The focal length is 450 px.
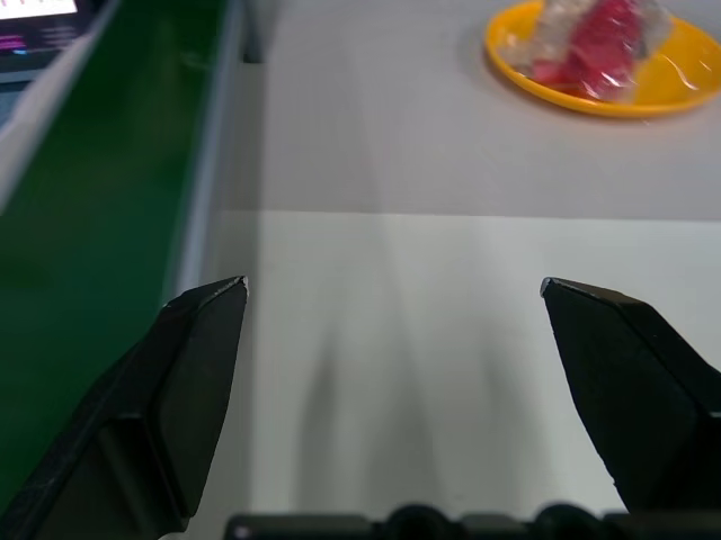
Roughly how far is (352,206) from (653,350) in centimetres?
22.6

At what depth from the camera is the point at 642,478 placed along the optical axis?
70mm

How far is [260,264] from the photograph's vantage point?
0.251 meters

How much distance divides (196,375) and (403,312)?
0.165 m

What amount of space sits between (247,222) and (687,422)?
24.5 cm

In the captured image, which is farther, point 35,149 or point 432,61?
point 432,61

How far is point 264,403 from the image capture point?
0.199 metres

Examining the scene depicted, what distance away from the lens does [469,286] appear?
240 millimetres

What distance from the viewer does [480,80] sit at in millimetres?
372

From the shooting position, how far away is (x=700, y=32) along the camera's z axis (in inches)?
14.44

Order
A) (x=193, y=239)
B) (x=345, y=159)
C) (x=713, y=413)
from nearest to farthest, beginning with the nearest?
1. (x=713, y=413)
2. (x=193, y=239)
3. (x=345, y=159)

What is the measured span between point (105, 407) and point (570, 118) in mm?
365

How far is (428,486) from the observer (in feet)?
0.580

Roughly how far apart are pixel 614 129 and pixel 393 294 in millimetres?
227

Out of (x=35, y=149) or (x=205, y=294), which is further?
(x=35, y=149)

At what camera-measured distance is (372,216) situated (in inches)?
10.87

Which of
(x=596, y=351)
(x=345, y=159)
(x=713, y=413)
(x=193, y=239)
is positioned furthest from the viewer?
(x=345, y=159)

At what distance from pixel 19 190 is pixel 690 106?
1.357ft

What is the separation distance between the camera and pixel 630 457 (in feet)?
0.239

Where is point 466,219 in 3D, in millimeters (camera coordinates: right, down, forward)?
(65, -32, 273)

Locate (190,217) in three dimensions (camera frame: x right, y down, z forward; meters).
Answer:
(-0.064, -0.020, 0.167)

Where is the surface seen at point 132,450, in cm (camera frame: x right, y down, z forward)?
(-3.1, 2.5, 6.0)

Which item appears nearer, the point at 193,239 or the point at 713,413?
the point at 713,413
